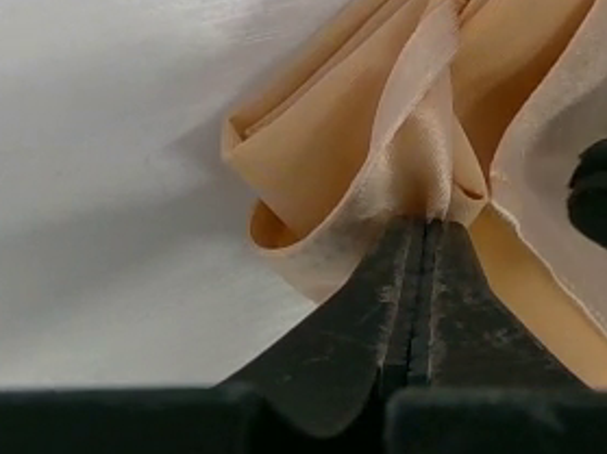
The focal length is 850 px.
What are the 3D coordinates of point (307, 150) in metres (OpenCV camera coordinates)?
(0.001, -0.013, 0.147)

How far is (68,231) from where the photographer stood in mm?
156

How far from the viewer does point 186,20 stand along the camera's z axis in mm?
149

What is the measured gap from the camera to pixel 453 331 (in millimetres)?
92

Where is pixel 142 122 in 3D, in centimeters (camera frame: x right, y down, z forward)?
(-2.7, -1.8, 15.3)

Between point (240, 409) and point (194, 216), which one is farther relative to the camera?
point (194, 216)

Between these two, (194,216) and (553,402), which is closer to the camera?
(553,402)

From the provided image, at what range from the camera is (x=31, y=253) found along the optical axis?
0.15m

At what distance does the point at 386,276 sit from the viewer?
113 millimetres

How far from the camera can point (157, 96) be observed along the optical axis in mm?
152

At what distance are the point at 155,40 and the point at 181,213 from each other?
1.28 inches

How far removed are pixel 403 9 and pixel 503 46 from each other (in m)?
0.02

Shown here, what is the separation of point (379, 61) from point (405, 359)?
0.234 feet

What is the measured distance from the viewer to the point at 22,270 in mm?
156

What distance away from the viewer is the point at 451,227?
134mm

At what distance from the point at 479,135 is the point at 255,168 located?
0.133ft

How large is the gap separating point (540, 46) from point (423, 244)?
0.170ft

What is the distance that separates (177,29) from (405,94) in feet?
0.14

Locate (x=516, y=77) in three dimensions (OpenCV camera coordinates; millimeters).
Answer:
(40, -28, 153)

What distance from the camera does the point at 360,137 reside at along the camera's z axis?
146 mm
